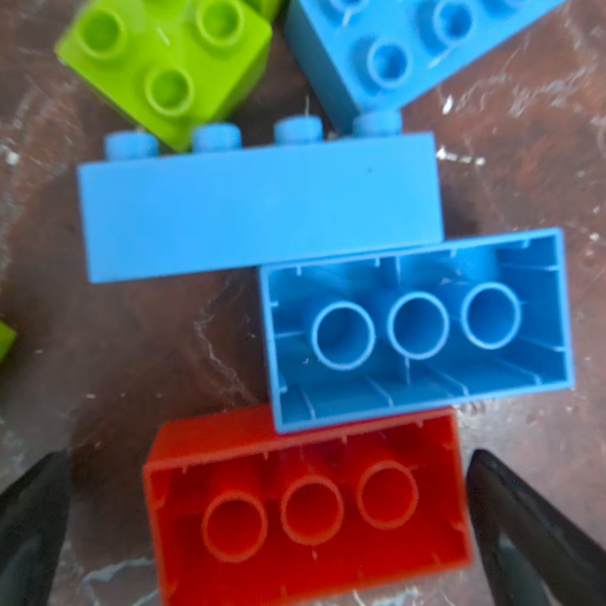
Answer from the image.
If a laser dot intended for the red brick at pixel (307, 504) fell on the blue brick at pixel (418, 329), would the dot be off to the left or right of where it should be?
Right.

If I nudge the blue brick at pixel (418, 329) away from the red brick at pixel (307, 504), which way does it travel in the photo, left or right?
Right.

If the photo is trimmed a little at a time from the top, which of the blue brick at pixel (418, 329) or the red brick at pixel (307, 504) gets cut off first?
The blue brick.

